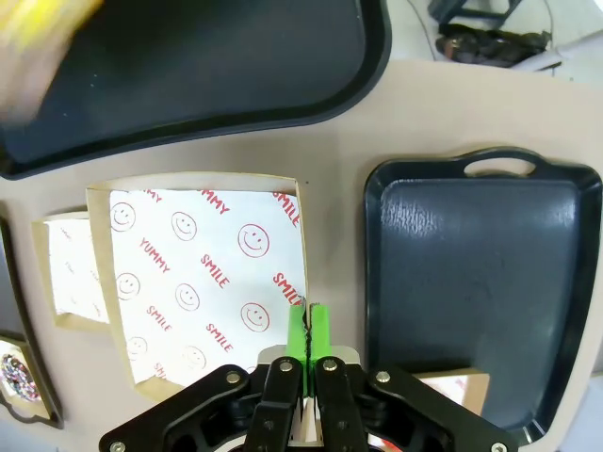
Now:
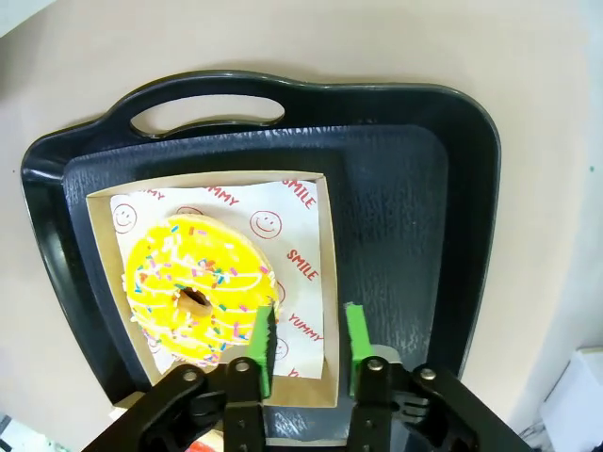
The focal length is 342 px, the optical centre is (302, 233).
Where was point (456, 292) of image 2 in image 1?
[584, 259]
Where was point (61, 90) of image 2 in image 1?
[388, 130]
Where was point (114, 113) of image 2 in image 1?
[470, 157]
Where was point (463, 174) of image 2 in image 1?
[586, 202]
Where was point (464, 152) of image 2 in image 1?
[587, 192]
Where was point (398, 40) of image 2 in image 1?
[563, 141]
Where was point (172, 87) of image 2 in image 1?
[509, 152]
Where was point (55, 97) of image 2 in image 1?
[380, 133]
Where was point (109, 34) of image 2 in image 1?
[433, 105]
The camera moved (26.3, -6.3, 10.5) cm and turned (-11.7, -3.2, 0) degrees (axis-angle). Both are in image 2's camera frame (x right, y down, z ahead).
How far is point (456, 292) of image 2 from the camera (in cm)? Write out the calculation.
In image 1: (584, 259)
Lens distortion: too large to triangulate
Depth by eye ≈ 18.1 cm
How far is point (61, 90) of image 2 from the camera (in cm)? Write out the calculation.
In image 1: (388, 130)
Lens distortion: too large to triangulate
Depth by eye ≈ 17.7 cm
